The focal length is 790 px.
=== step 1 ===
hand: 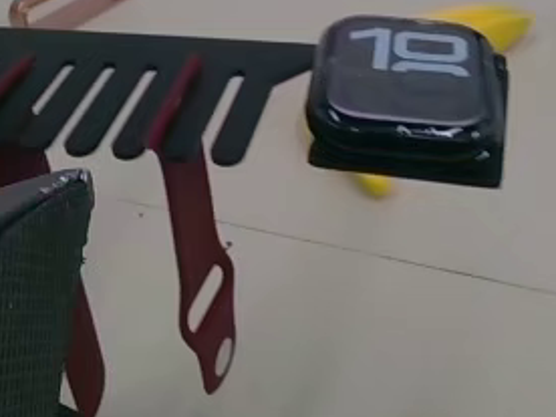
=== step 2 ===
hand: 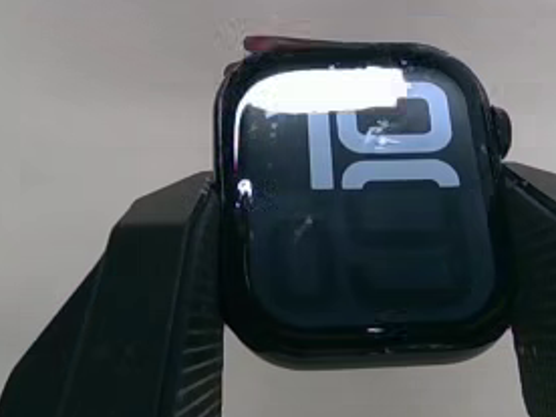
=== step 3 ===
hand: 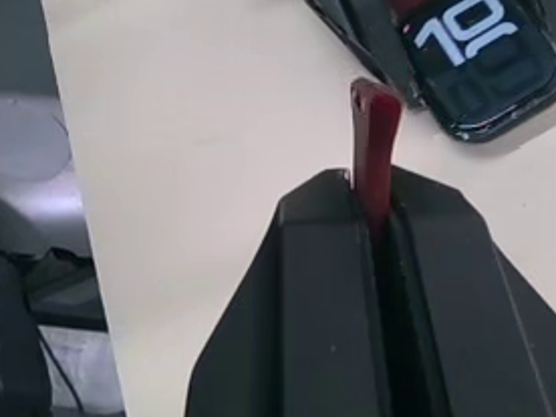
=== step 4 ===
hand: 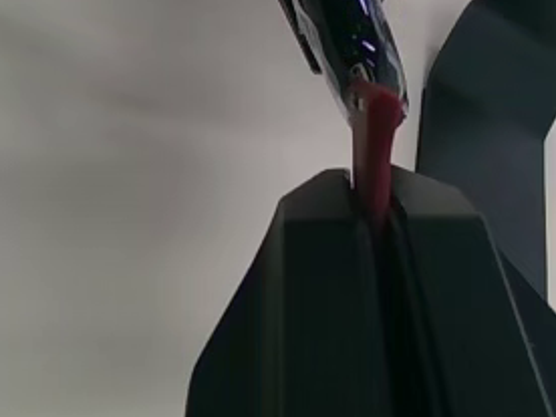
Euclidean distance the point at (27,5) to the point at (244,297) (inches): 4
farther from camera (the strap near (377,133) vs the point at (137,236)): point at (137,236)
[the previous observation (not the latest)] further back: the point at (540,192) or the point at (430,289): point at (540,192)
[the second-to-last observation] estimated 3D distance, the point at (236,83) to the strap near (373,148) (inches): 6
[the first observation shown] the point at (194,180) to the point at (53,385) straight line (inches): 3
